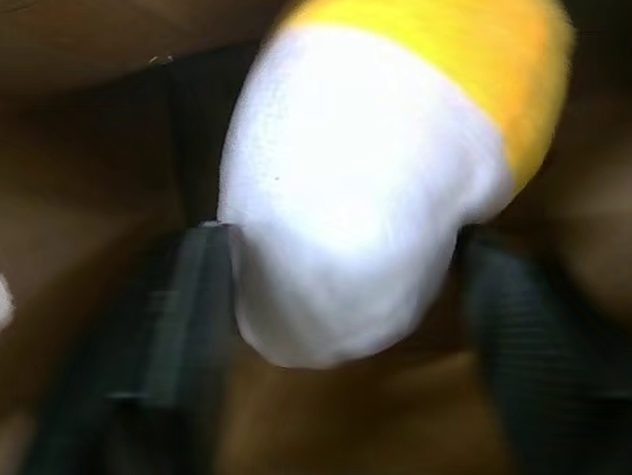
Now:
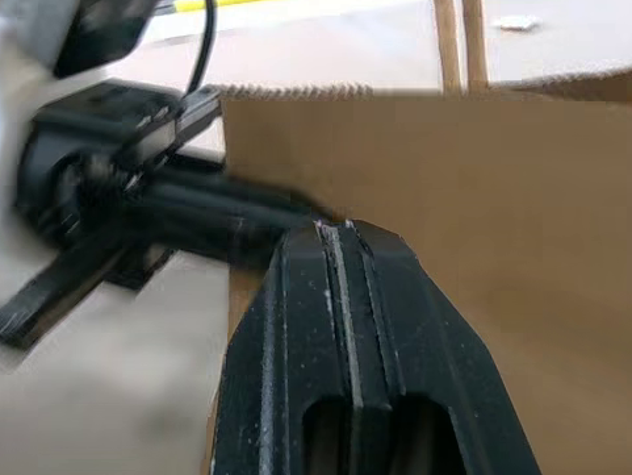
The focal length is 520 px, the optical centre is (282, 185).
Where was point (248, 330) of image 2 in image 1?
on the gripper
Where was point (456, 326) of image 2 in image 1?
on the gripper
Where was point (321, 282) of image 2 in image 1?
on the gripper
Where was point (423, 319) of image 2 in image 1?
on the gripper
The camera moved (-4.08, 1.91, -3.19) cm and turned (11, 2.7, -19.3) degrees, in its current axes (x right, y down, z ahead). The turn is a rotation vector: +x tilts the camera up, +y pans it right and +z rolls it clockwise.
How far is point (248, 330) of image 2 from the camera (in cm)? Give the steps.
Same point in image 1: it moves with the camera, so can't triangulate
Depth ≈ 6.6 cm
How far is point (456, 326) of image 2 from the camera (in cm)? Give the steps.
Same point in image 1: it moves with the camera, so can't triangulate
Depth ≈ 6.6 cm
